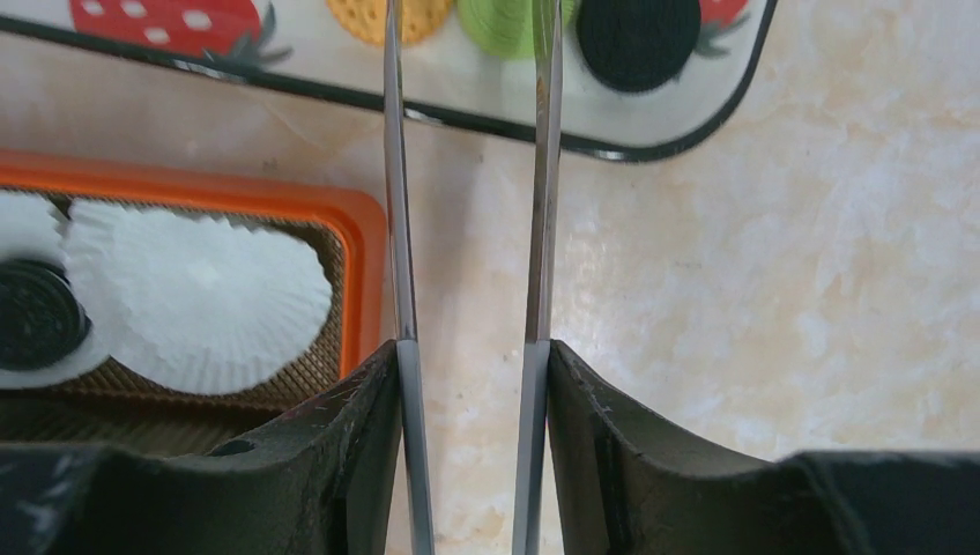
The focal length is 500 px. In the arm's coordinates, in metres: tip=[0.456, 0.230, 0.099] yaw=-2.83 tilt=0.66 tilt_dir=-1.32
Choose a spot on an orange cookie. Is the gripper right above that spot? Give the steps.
Orange cookie: pixel (358, 26)
Spot straight below the gripper: (472, 289)
Gap right in the image ≈ -0.043 m
Gap up in the image ≈ 0.105 m
Image right, in the arm's axes = (cos(yaw), sin(yaw)) = (cos(-2.83), sin(-2.83)) = (-0.952, -0.307)
Image up, in the arm's axes = (-sin(yaw), cos(yaw)) = (0.307, -0.952)
Move = gap right × image right + gap up × image up = -0.043 × (-0.952, -0.307) + 0.105 × (0.307, -0.952) = (0.073, -0.087) m
Target = tip + move = (0.456, 0.230) + (0.073, -0.087) = (0.529, 0.143) m
Distance to move = √(0.073² + (-0.087)²) = 0.114 m
Lined up (within 0.02 m)? 0.114 ≥ 0.02, so no
